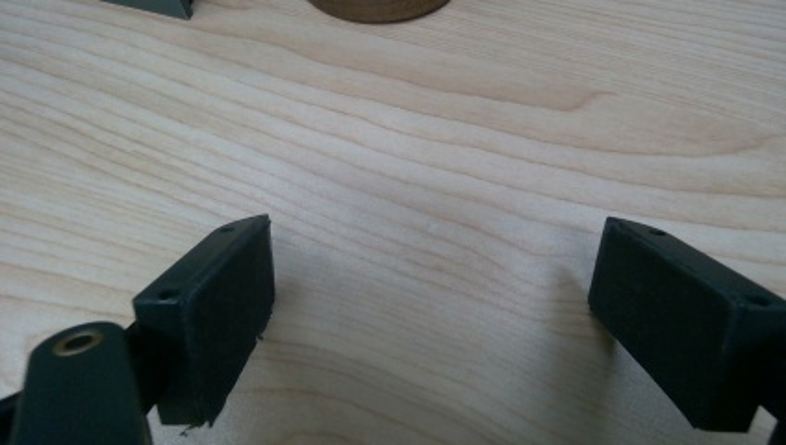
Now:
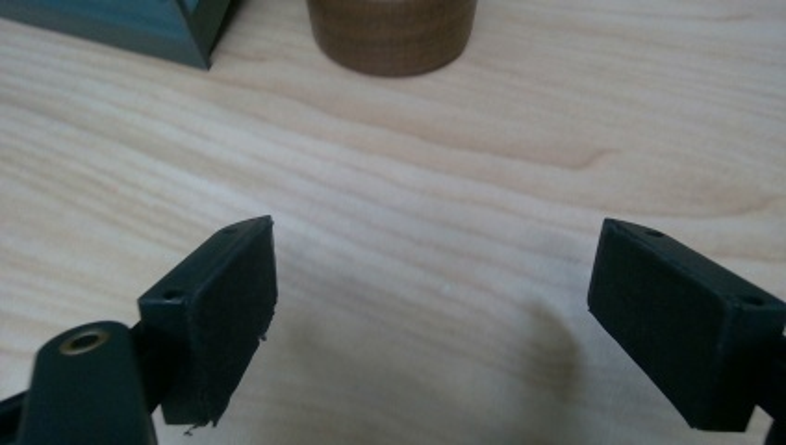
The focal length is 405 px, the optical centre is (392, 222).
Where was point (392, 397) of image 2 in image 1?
[377, 333]
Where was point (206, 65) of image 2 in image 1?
[187, 14]
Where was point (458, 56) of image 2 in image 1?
[447, 2]
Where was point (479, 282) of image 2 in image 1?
[467, 221]
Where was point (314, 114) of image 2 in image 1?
[298, 60]
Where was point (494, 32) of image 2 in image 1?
out of view
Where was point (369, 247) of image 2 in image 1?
[355, 188]
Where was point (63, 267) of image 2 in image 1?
[39, 212]
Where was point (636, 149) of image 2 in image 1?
[630, 91]
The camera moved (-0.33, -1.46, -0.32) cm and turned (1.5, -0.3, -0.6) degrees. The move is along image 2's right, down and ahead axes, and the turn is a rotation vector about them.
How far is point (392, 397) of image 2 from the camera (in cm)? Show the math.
Same point in image 1: (377, 333)
Lens distortion: small
Corrected for the turn = (377, 333) rotated by (-1.5, 0.3, 0.6) degrees = (378, 344)
Shift in y = 344 - 397 = -53 px
Pixels from centre = 344 - 222 = 122 px
Depth = (focal length * move down - pixels from centre * move ahead) / shift = (405 * (-1.46) - 122 * (-0.32)) / (-53) = (-591.3 - (-39.04)) / (-53) = -552.26 / (-53) = 10.4 cm
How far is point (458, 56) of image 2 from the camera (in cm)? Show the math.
Same point in image 1: (447, 2)
Lens distortion: small
Corrected for the turn = (447, 2) rotated by (-1.5, 0.3, 0.6) degrees = (451, 16)
Shift in y = 16 - 56 = -40 px
Pixels from centre = 16 - 222 = -206 px
Depth = (focal length * move down - pixels from centre * move ahead) / shift = (405 * (-1.46) - (-206) * (-0.32)) / (-40) = (-591.3 - 65.92) / (-40) = -657.22 / (-40) = 16.4 cm
